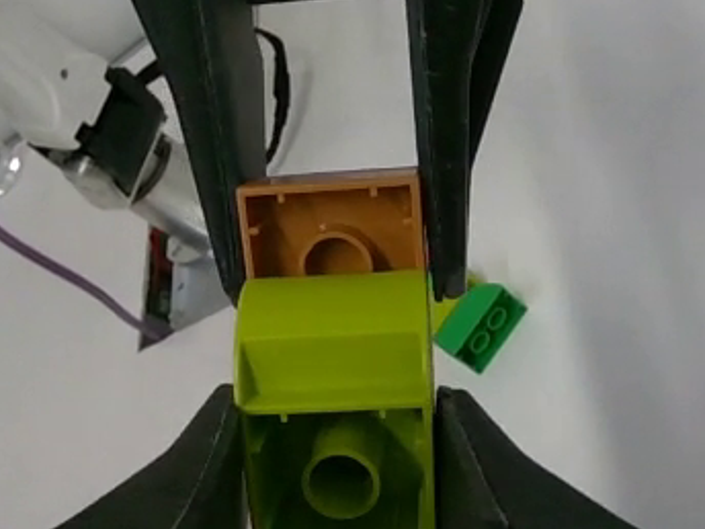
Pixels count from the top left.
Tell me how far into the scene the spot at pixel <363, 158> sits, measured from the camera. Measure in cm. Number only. 60.6
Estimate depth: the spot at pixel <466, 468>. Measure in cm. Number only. 10.5
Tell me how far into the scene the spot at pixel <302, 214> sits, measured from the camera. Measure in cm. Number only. 14.5
